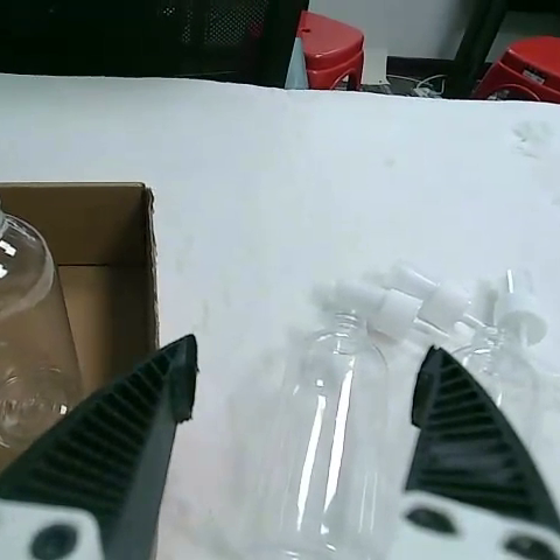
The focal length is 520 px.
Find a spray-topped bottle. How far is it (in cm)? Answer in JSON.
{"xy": [316, 508], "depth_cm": 22.3}
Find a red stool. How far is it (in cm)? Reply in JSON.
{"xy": [331, 43], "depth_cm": 148.6}
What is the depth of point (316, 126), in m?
0.458
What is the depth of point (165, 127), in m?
0.429
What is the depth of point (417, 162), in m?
0.435
